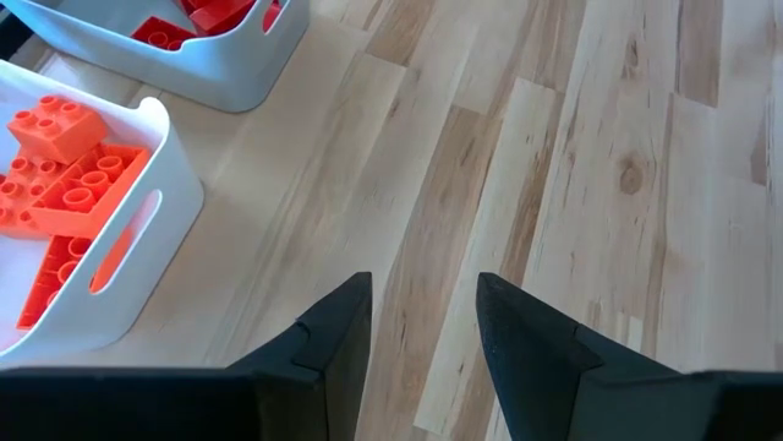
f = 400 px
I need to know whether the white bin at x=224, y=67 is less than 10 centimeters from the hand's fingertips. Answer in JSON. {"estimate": false}
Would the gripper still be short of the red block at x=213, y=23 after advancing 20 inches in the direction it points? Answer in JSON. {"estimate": false}
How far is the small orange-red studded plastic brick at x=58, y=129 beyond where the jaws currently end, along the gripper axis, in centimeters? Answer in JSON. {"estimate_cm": 13.0}
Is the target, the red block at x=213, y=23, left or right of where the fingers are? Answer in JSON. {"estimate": "left"}
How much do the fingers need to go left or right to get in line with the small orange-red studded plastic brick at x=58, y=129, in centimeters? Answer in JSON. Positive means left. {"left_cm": 20.1}
